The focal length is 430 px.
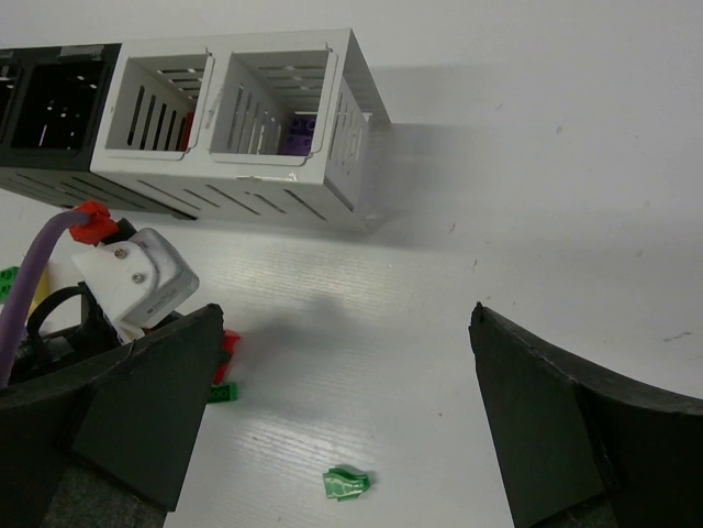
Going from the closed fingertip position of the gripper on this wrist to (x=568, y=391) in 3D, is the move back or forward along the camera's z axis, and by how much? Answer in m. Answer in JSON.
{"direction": "back", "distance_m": 0.071}

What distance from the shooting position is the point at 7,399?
0.232 ft

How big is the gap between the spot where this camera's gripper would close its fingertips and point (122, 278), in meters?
0.144

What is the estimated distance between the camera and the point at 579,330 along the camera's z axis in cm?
32.6

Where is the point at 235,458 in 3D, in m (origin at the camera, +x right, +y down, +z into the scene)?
(-0.110, 0.174, 0.380)

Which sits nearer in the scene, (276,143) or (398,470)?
(398,470)

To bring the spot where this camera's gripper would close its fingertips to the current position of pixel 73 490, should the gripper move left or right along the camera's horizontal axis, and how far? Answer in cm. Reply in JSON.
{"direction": "left", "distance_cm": 4.5}

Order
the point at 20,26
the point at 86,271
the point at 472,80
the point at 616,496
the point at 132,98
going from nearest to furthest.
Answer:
the point at 616,496 < the point at 86,271 < the point at 132,98 < the point at 472,80 < the point at 20,26

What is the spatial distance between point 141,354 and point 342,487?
28.7cm

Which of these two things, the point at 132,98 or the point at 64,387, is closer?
the point at 64,387

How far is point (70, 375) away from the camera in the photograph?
8.7 centimetres

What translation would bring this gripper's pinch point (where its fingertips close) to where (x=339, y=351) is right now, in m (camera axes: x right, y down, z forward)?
(-0.012, 0.059, 0.224)

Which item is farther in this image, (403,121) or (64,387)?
(403,121)

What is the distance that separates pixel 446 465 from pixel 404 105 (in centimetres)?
31.3

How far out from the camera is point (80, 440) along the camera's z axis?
0.075 m

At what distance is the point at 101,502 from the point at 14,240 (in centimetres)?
55.6

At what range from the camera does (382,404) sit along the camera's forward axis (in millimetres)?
355

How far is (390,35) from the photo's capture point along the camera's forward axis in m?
0.420

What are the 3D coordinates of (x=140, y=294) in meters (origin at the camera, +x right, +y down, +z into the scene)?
(-0.115, 0.017, 0.224)

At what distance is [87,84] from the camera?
1.222 ft

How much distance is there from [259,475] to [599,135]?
0.404 metres

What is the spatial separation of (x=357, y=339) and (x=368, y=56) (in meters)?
0.273

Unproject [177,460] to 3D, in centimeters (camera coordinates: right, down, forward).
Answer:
(-4.9, 5.3, 11.4)

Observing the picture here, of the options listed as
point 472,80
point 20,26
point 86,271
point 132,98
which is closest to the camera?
point 86,271

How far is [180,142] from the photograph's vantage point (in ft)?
1.284

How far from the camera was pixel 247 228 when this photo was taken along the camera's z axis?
1.380 ft

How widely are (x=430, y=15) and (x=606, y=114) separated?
189mm
